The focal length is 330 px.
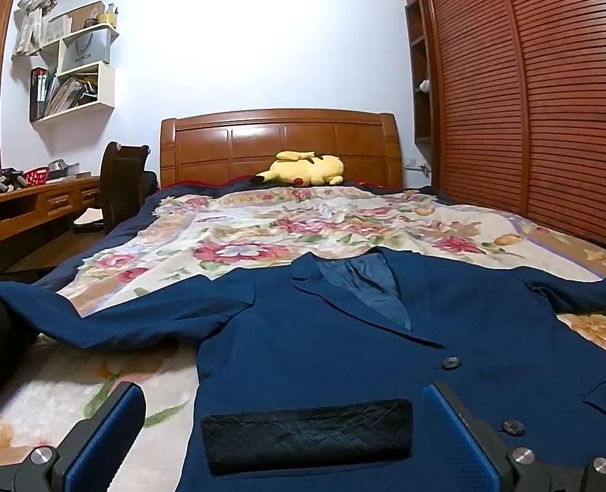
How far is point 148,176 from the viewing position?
5.423 feet

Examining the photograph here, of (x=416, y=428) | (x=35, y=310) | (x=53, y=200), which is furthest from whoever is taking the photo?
(x=53, y=200)

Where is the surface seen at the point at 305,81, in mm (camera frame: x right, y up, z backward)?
(31, 1002, -1831)

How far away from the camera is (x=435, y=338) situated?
1.074 feet

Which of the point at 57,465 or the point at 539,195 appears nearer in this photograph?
the point at 57,465

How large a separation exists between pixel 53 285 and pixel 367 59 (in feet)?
6.684

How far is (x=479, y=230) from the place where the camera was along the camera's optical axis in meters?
0.822

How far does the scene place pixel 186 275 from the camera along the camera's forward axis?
1.783ft

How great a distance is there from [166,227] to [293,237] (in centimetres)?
46.2

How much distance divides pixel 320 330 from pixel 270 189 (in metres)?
1.263

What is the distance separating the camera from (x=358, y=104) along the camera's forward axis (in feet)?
6.213

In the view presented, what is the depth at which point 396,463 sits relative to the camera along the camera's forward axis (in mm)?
164

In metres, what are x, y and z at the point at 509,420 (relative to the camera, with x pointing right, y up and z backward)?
(0.157, -0.122, -0.185)

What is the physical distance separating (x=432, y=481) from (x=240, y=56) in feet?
6.898

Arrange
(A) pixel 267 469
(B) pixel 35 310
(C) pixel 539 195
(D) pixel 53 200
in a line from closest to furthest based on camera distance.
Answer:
(A) pixel 267 469 < (B) pixel 35 310 < (C) pixel 539 195 < (D) pixel 53 200

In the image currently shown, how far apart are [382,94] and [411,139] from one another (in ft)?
1.105

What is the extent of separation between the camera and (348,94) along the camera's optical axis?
73.77 inches

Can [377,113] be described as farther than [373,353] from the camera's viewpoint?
Yes

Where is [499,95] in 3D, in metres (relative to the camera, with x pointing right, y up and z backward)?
(0.803, 0.647, -1.083)

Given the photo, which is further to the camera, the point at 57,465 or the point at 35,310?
the point at 35,310

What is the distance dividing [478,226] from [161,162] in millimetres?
1619

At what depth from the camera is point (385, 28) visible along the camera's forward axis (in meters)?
1.790

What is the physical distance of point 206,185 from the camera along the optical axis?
1617mm
